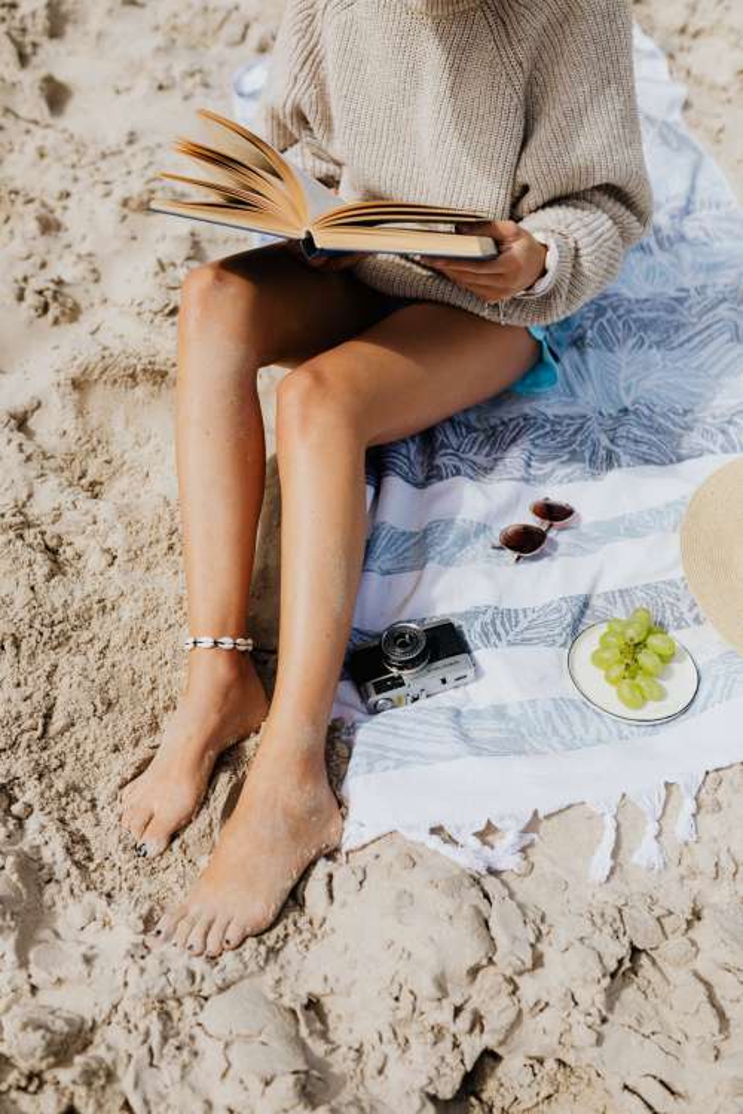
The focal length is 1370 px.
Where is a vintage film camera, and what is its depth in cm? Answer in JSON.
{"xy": [410, 663], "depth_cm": 133.3}
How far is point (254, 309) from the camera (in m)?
1.39
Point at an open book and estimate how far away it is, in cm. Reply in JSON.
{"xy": [306, 204], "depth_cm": 119.9}
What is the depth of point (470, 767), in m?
1.28
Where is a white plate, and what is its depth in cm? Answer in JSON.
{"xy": [607, 692], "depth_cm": 133.0}
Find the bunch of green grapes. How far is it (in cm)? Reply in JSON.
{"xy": [635, 657], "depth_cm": 131.8}
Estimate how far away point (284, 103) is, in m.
1.41
